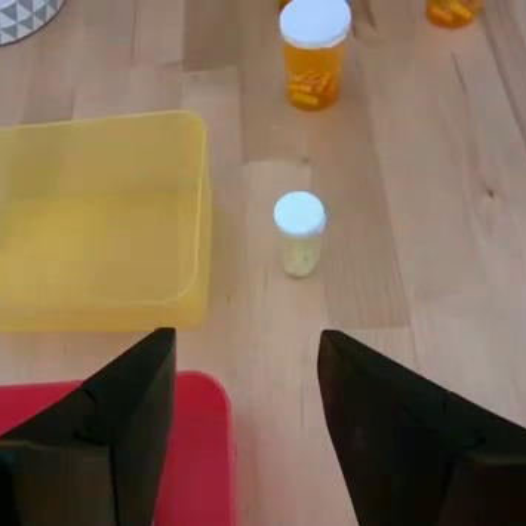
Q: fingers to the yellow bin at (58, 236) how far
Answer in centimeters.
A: 27.0 cm from the fingertips.
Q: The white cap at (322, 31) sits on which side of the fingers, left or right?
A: For the white cap at (322, 31), it's right.
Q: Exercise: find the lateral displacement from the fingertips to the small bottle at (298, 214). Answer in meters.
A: Should be 0.039 m right.
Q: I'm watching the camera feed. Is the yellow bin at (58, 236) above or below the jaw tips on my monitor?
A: The yellow bin at (58, 236) appears above the jaw tips in the 2D image.
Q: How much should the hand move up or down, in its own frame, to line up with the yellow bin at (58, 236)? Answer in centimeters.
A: Shift 4.0 cm down.
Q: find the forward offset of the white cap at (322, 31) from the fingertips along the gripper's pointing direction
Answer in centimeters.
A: 24.3 cm from the fingertips.
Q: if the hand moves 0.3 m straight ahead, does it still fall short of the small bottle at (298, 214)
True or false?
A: false
